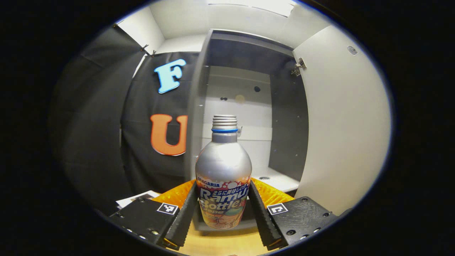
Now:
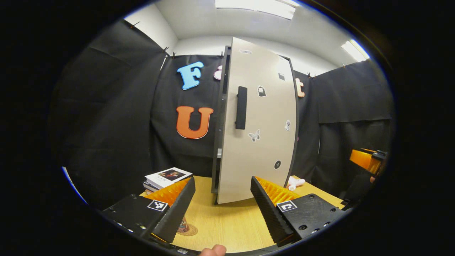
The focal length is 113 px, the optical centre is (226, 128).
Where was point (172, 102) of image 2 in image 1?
[146, 110]
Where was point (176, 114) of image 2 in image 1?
[150, 124]
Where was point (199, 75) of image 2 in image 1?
[179, 75]
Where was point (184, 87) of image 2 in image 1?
[160, 90]
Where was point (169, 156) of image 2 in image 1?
[147, 176]
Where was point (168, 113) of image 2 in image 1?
[141, 123]
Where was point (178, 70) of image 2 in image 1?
[156, 70]
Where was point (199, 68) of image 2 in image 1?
[180, 67]
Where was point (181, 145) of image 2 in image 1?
[158, 163]
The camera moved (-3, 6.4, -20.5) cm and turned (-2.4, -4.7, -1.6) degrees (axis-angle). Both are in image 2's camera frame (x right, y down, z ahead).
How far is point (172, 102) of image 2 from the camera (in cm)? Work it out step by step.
In image 1: (146, 110)
Lens distortion: too large to triangulate
Depth by eye ≈ 85.5 cm
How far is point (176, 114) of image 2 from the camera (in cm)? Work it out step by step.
In image 1: (150, 124)
Lens distortion: too large to triangulate
Depth by eye ≈ 85.4 cm
